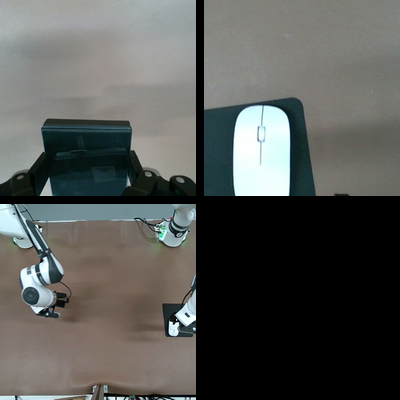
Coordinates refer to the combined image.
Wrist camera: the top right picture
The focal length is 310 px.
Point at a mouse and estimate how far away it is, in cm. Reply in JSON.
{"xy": [262, 160], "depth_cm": 30.2}
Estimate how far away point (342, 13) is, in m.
0.309
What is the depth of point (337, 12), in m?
0.310
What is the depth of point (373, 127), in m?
0.311
